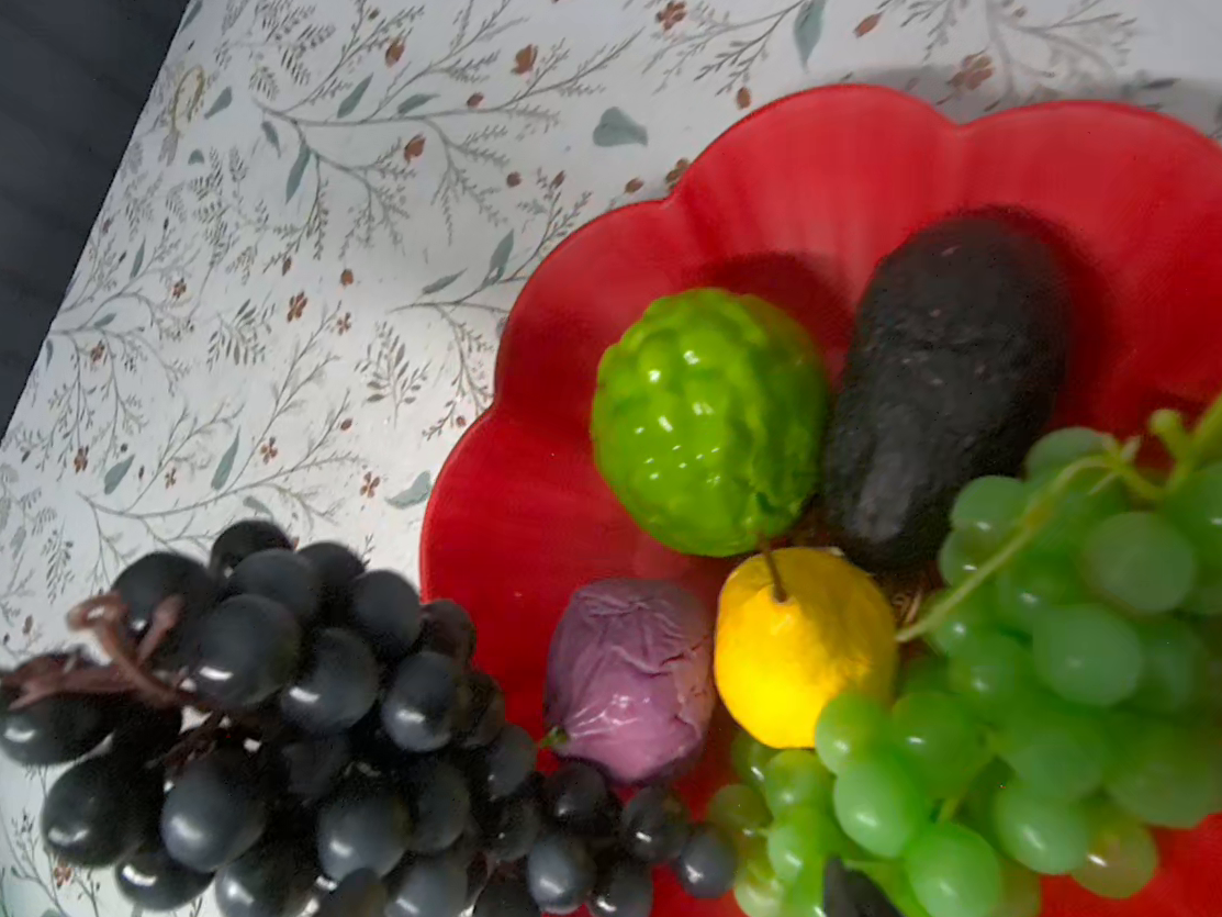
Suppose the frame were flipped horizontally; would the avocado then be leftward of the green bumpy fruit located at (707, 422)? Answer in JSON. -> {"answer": "yes"}
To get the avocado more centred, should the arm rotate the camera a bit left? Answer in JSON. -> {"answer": "no"}
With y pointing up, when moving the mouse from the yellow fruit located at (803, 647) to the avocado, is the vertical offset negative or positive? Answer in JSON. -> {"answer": "positive"}
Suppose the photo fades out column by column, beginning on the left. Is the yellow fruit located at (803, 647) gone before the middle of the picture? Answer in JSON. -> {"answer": "no"}
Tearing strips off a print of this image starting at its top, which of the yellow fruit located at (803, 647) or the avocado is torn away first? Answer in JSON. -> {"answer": "the avocado"}
